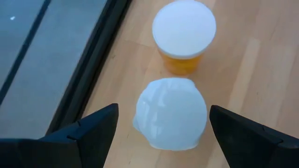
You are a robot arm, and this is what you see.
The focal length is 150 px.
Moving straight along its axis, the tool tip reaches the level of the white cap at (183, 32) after 1.9 cm.
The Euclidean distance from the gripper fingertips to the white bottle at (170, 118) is 1.6 cm.
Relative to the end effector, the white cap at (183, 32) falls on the right.
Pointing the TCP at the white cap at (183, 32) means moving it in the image up.
